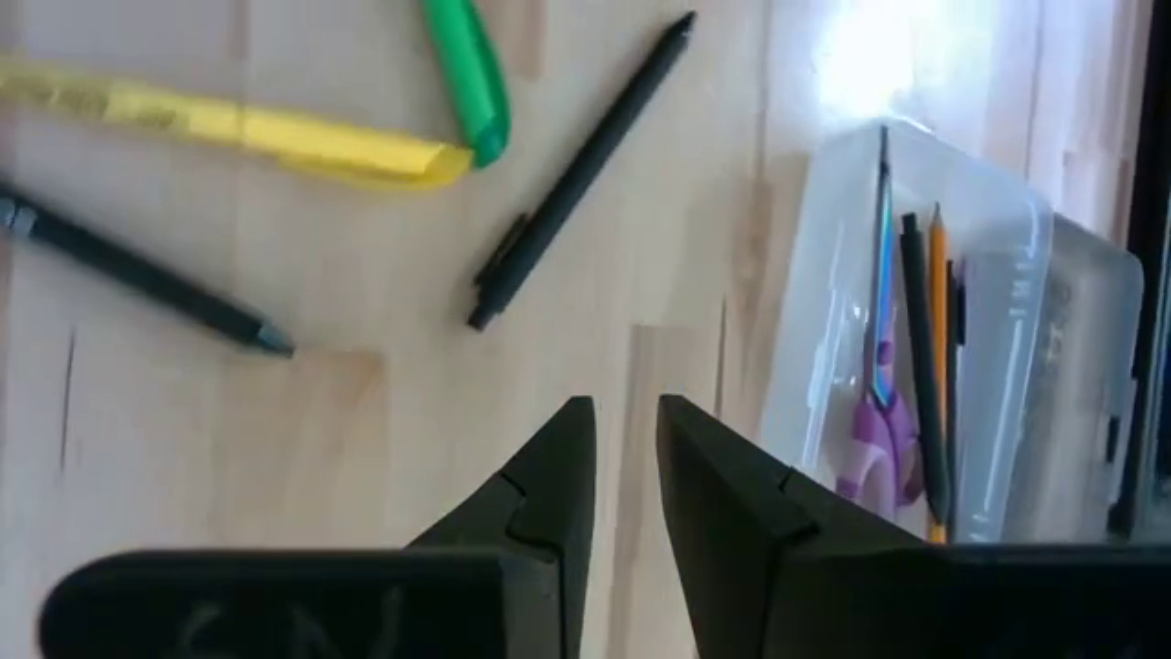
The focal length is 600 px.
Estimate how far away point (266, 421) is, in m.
0.17
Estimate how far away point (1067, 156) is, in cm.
36.8
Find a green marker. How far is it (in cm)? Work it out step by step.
Location: (461, 39)
Edges: (449, 85), (498, 68)
Size in pixels = sqrt((498 - 449)**2 + (85 - 68)**2) = 52 px
Real size ~ 1.6 cm
Depth = focal length * real size / size in pixels = 600 * 1.6 / 52 = 18.5 cm
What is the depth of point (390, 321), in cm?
18.3
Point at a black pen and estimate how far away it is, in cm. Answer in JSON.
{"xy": [531, 235], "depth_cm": 19.7}
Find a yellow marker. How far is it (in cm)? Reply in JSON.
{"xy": [363, 156], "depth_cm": 16.8}
